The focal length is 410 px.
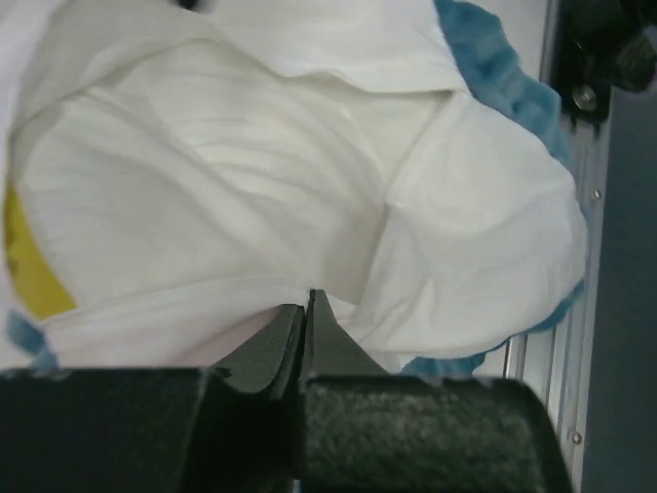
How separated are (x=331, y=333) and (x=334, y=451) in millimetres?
70

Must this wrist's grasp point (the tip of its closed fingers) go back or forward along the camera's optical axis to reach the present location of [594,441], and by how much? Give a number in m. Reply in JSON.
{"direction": "forward", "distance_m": 0.218}

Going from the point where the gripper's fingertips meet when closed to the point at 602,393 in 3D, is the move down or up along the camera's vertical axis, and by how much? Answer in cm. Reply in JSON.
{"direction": "down", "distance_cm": 12.1}

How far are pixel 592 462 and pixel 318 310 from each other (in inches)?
15.35

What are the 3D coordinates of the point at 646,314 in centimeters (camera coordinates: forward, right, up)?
(40.4, 32.5, -6.7)

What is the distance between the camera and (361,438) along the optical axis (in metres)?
0.030

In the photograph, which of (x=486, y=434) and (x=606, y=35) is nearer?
(x=486, y=434)

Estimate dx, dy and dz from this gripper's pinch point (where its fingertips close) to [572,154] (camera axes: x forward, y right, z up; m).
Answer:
(0.264, 0.259, 0.114)

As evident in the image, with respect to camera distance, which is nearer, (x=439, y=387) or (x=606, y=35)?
(x=439, y=387)

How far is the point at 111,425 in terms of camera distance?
0.030m

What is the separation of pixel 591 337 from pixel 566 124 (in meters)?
0.218

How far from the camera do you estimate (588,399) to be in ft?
1.220

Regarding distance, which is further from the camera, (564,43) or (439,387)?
(564,43)

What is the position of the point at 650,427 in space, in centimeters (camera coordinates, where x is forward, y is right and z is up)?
(38.4, 31.2, -17.3)

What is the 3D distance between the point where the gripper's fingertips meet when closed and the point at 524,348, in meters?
0.292

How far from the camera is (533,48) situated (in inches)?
16.68

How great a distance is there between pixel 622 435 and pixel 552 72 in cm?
36.6

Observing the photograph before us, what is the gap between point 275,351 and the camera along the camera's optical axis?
0.087 m

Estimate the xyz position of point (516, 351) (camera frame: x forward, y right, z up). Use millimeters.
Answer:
(361, 171, -93)

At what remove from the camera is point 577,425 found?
1.193ft

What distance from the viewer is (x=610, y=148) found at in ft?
1.401

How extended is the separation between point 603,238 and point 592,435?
7.51 inches

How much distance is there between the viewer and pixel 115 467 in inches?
1.12

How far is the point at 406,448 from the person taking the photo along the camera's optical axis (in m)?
0.029

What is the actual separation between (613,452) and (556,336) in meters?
0.119
